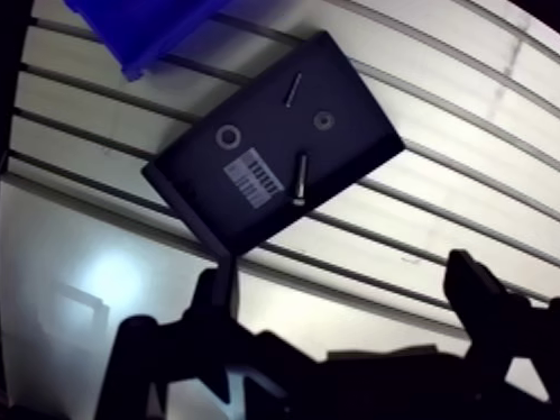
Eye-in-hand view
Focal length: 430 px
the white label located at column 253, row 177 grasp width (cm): 3.6
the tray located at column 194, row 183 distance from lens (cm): 41.5
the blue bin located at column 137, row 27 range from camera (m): 0.362
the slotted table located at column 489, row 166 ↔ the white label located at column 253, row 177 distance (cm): 23.8
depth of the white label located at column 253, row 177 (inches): 16.1
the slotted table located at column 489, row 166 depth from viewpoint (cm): 39.0
